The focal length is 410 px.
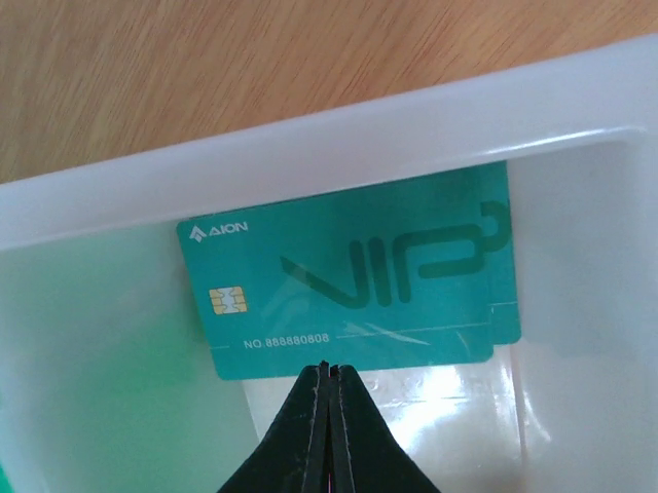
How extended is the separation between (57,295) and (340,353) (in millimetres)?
72

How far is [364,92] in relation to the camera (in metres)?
0.122

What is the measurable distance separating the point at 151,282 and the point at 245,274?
0.085 feet

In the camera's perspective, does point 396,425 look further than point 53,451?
Yes

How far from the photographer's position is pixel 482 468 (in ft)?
0.480

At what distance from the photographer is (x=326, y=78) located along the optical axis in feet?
0.401

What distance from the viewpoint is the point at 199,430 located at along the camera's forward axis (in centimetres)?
12.5

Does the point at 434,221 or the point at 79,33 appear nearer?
the point at 434,221

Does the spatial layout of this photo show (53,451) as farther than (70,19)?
No

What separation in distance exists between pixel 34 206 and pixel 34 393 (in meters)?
0.039

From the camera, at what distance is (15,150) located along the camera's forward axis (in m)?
0.148

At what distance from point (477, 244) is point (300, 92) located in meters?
0.070

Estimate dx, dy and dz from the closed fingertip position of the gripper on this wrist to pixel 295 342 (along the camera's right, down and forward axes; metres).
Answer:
(-0.010, -0.005, 0.023)

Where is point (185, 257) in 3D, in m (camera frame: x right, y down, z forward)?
(-0.040, 0.004, 0.115)

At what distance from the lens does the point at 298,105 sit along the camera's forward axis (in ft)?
0.413

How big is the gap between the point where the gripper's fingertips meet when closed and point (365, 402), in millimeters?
25

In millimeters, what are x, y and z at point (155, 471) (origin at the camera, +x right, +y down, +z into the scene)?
(-45, 60, 105)

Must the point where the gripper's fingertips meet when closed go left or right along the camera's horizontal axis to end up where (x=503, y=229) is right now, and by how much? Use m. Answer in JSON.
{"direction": "right", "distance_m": 0.044}

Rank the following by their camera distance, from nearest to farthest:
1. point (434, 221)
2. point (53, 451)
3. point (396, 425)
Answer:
point (53, 451) < point (434, 221) < point (396, 425)

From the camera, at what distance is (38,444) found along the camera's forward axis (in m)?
0.076

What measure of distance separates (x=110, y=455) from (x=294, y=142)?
85mm

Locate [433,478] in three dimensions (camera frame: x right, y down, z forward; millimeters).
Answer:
(14, 30, 51)

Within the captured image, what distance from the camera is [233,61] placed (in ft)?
0.412

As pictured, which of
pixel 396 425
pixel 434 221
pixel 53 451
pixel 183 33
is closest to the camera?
pixel 53 451

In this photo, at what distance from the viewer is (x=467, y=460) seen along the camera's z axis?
0.146 metres

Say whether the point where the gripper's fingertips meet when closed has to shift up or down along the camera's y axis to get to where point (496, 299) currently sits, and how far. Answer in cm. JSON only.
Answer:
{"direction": "up", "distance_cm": 1.9}
